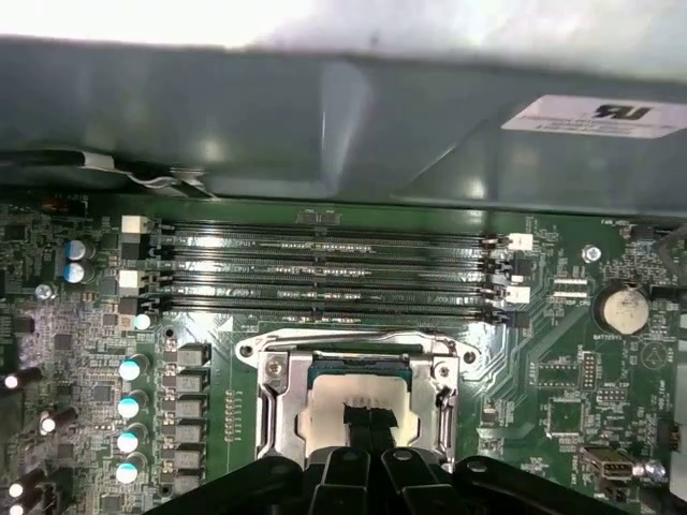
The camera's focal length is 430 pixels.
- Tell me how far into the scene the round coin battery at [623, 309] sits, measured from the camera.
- around 18.2 centimeters
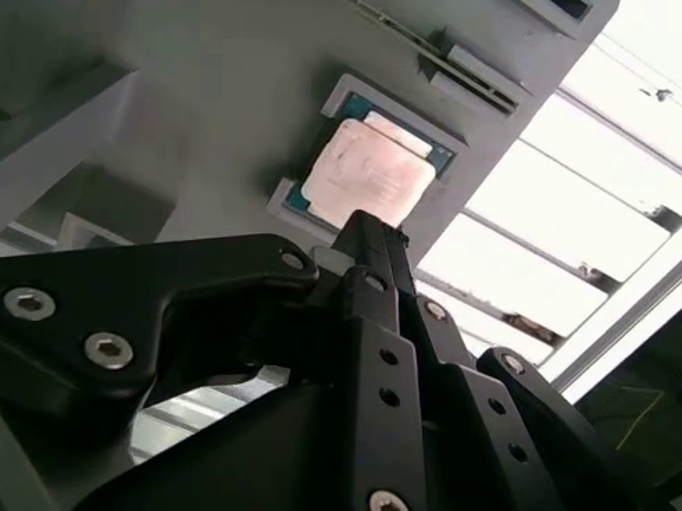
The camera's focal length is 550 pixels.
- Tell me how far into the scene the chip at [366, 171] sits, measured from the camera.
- around 21.6 centimeters
